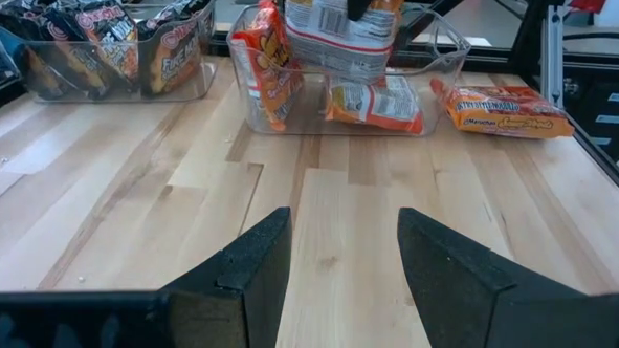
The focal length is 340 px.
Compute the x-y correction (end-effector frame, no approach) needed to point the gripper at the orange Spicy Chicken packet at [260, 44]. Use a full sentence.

To center the orange Spicy Chicken packet at [260, 44] on the tool axis, the gripper moves 6.8 cm left and 5.0 cm up.

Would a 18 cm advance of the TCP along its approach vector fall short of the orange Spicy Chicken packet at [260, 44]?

yes

